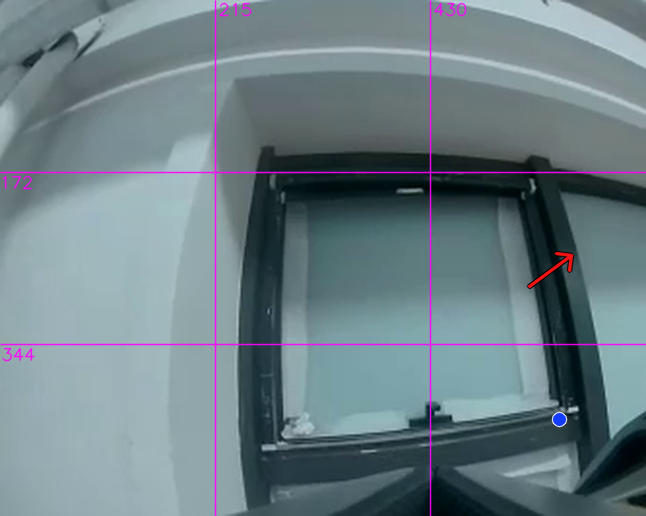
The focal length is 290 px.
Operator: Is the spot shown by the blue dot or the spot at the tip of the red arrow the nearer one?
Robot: spot shown by the blue dot
